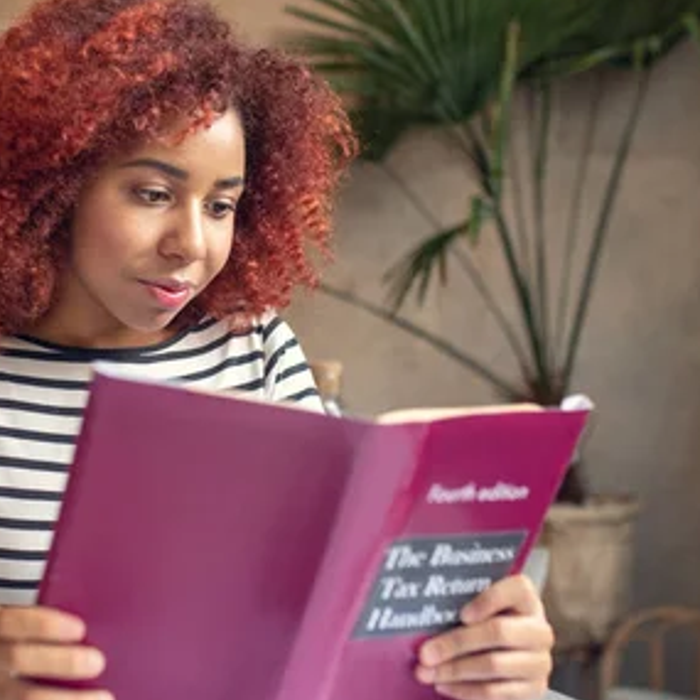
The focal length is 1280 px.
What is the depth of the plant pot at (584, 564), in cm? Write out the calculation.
Edge pixels: (594, 496), (576, 649)
True size: about 34.8 cm
Size in pixels = sqrt((594 - 576)^2 + (649 - 496)^2) = 154 px
Distance = focal length * true size / size in pixels = 1280 * 34.8 / 154 = 289.2 cm
